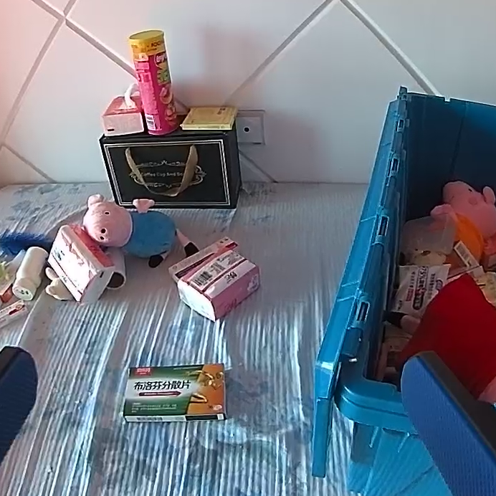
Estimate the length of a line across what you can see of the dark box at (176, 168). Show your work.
Actual size ~ 29.2 cm
Opposite edges: (107, 168), (239, 168)
Size in the image = 239 - 107 = 132 px
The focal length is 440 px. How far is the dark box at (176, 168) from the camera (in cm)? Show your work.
Distance from the camera = focal length * actual size / size in the image = 440 * 29.2 / 132 = 97.3 cm
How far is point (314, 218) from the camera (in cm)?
90.7
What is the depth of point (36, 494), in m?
0.488
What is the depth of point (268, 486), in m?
0.482
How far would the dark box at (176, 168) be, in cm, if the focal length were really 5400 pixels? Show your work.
Distance from the camera = focal length * actual size / size in the image = 5400 * 29.2 / 132 = 1194.5 cm
